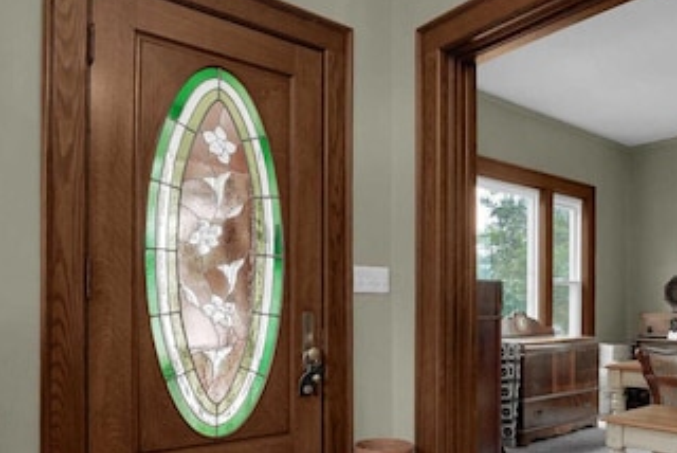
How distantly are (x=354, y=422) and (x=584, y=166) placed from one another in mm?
4590

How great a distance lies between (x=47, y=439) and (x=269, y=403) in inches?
32.4

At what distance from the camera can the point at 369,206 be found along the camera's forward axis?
2863 millimetres

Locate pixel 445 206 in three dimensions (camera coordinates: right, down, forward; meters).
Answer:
(0.50, -0.08, 2.71)

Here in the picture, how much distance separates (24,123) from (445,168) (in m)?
1.64

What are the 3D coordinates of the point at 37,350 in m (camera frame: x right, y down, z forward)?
(-0.99, 0.42, 2.07)

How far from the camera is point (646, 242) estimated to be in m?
6.53

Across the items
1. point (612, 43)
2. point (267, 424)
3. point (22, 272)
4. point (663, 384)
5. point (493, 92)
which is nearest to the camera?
point (22, 272)

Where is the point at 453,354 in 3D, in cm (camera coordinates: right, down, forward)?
(54, 60, 266)

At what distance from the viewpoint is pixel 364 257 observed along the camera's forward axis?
2.82 m

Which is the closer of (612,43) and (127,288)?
(127,288)

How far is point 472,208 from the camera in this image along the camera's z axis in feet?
9.07

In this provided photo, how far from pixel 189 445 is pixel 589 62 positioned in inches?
155

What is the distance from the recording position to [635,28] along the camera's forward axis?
395 cm

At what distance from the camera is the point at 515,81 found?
16.4ft

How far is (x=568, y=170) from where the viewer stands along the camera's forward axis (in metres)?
6.00

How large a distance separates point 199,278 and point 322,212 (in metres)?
0.62

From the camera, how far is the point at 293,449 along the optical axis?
8.30 feet

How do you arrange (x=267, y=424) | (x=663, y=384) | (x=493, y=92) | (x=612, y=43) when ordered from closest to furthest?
(x=267, y=424)
(x=663, y=384)
(x=612, y=43)
(x=493, y=92)

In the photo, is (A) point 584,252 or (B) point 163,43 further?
(A) point 584,252

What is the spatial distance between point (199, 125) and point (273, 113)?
1.09 ft

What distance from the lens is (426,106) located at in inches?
111

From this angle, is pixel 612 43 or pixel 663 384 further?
pixel 612 43
